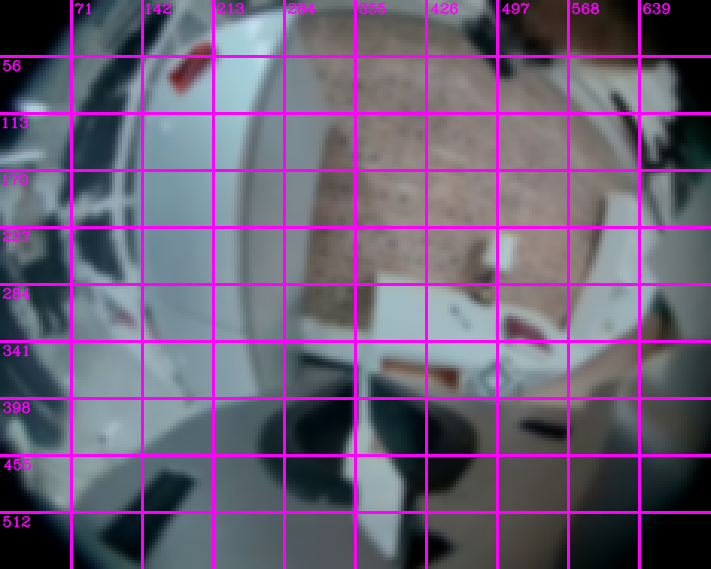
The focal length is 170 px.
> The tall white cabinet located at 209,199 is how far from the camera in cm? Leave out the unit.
27.7
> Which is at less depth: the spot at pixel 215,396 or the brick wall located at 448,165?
spot at pixel 215,396
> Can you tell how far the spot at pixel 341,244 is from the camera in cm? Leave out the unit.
90.9
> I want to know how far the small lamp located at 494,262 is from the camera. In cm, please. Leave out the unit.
70.4
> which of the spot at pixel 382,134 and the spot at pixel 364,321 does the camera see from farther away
spot at pixel 364,321
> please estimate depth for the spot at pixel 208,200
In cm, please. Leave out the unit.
27.8
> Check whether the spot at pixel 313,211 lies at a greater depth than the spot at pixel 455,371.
yes
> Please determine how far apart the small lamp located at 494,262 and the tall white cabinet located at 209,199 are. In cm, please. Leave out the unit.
108.0
